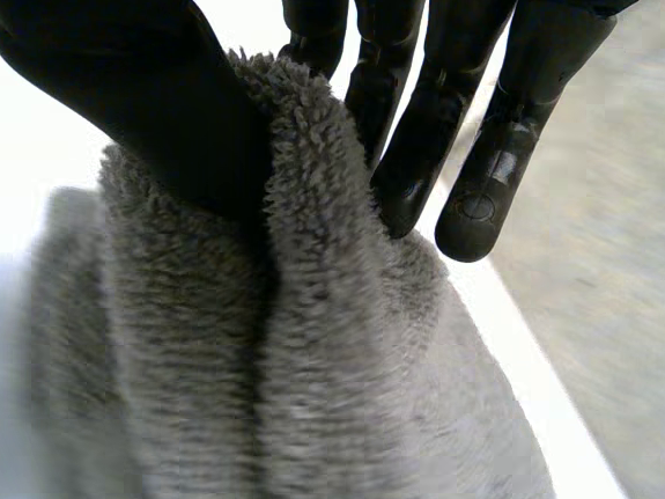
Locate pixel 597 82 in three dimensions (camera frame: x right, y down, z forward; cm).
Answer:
(41.5, -26.2, 71.7)

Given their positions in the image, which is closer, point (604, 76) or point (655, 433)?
point (655, 433)

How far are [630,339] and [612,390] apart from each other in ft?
0.222

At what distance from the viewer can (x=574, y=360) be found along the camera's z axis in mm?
607

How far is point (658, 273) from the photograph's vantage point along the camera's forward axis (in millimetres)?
576

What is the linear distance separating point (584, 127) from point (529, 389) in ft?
1.398

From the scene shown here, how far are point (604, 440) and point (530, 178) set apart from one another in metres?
0.391

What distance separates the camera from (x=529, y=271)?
689mm

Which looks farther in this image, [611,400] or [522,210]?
[522,210]

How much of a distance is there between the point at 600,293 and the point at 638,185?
0.158 metres

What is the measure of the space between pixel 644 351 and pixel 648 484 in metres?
0.149

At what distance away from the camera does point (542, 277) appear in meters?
0.672

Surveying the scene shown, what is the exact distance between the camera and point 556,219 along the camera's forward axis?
2.253 feet

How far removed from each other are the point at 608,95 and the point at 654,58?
2.85 inches

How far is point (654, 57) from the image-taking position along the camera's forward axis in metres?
0.672

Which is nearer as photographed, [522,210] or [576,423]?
[576,423]

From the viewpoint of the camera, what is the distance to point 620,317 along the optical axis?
58.8 cm

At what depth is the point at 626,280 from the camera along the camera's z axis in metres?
0.598

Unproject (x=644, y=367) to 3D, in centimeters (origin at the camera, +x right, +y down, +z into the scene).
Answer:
(37.7, 14.3, 55.4)

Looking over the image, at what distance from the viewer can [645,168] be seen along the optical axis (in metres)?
0.628

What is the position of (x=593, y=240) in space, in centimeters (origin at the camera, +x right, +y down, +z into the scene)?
(36.6, -1.3, 64.2)
